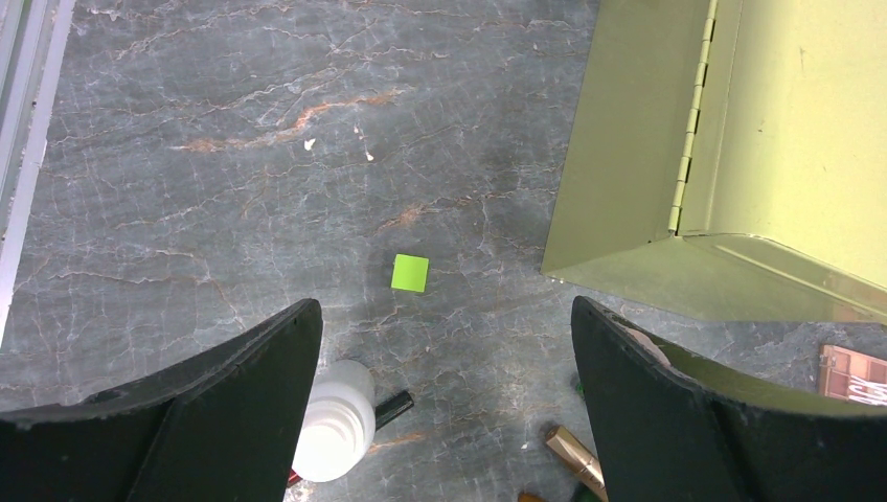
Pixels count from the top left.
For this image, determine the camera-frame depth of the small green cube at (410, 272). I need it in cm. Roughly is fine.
33cm
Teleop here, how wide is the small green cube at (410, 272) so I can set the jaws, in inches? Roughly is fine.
1in
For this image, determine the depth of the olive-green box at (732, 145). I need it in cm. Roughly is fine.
19cm
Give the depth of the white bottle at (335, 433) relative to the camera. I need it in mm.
190mm
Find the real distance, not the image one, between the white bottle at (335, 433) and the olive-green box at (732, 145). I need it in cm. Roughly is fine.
21cm
